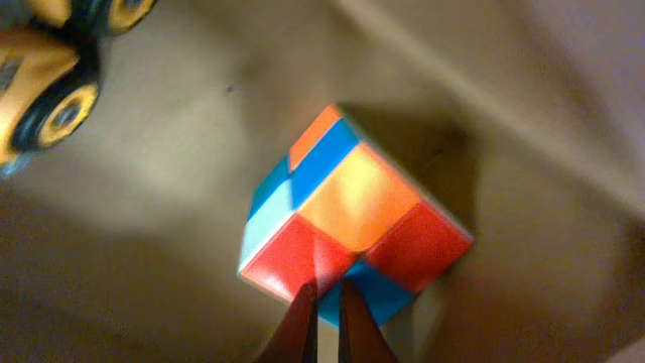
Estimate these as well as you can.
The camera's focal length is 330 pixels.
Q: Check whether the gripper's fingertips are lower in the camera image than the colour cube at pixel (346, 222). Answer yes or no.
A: Yes
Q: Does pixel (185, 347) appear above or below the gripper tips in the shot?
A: Below
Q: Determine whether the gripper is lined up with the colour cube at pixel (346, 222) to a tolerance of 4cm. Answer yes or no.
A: Yes
